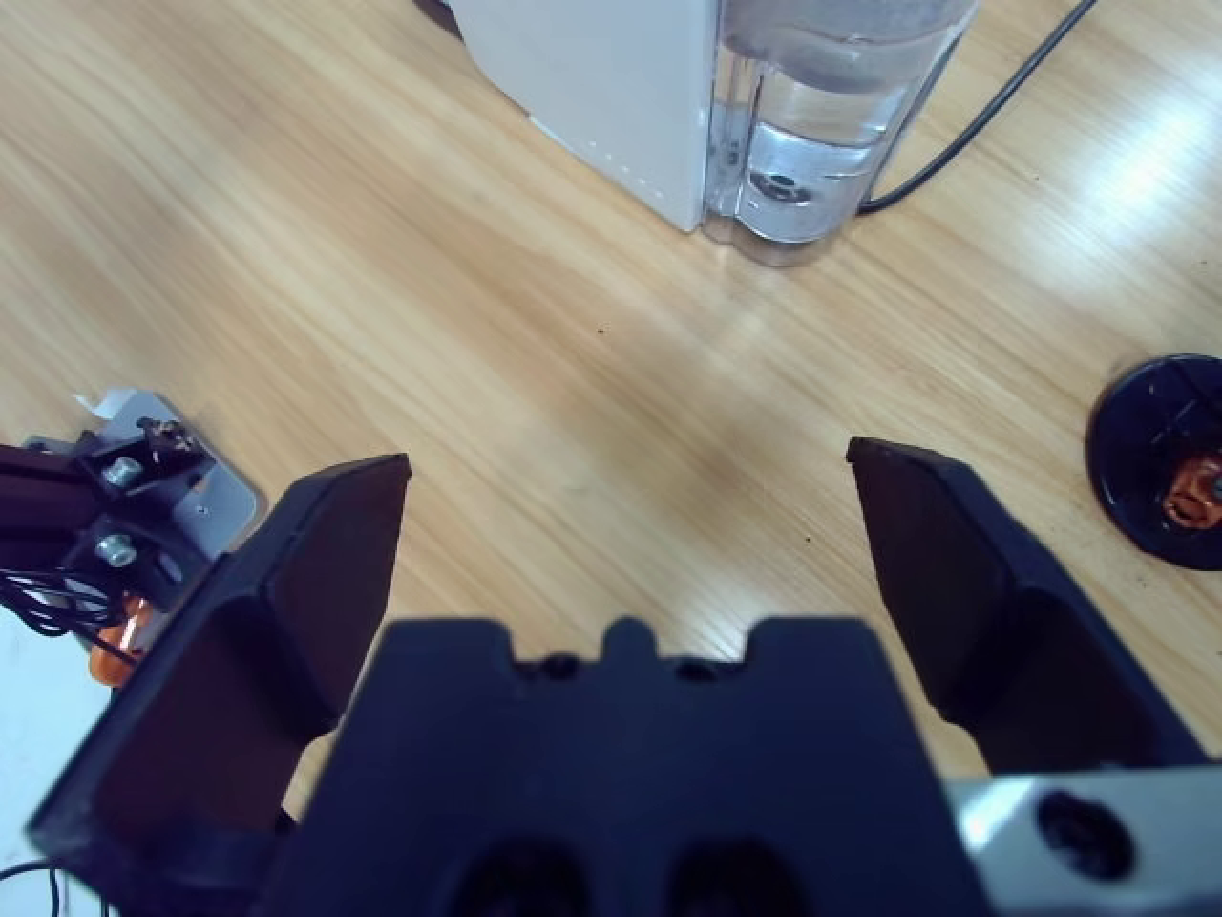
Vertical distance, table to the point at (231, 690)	23.4 centimetres
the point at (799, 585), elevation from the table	0.0 centimetres
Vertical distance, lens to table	30.3 centimetres
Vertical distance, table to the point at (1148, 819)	25.3 centimetres
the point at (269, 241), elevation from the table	0.0 centimetres
